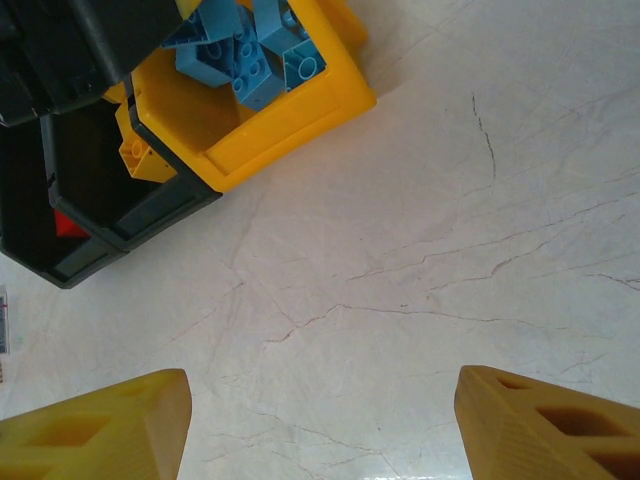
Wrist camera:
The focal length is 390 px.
Figure out the distance from the fingertips to the blue studded plastic brick at [258, 82]. Answer: Roughly 21.3cm.
Is the gap between the fingertips and the blue lego at [305, 62] smaller than 10cm? (Y/N) Answer: N.
